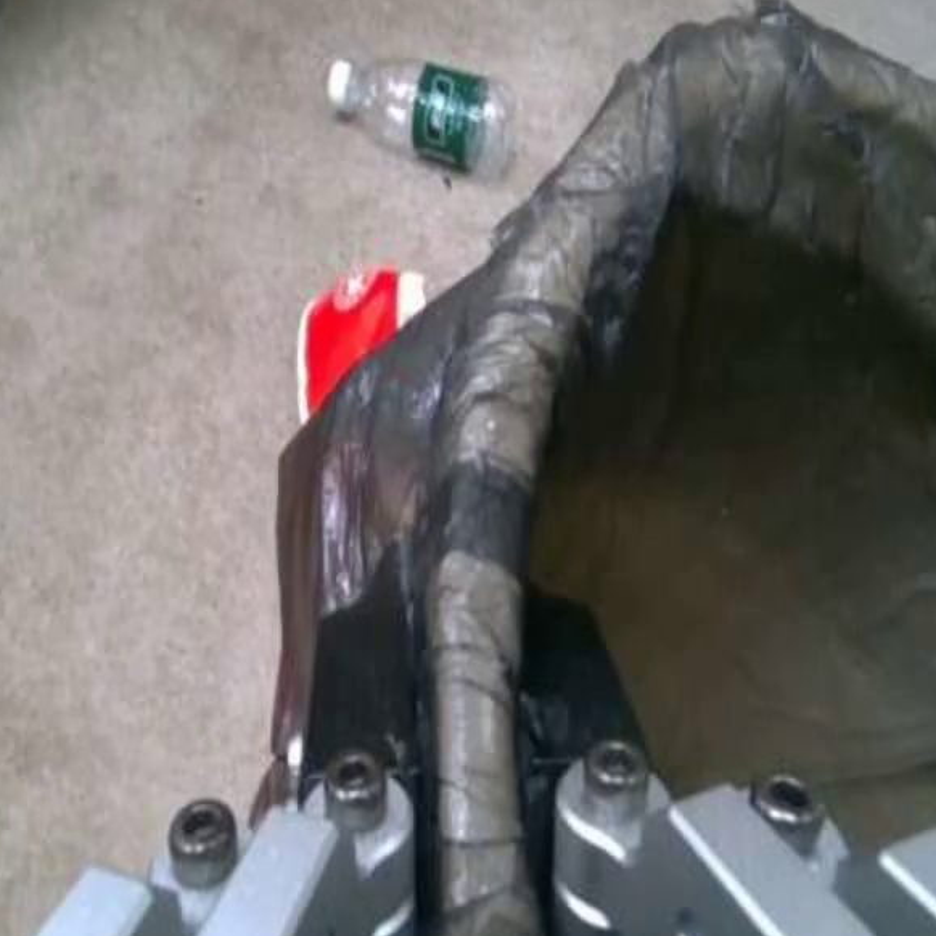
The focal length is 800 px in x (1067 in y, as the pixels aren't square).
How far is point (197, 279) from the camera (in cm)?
63.4
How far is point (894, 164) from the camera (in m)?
0.159
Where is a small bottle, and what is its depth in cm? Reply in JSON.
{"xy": [447, 114], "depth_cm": 71.2}
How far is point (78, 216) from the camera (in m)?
0.661
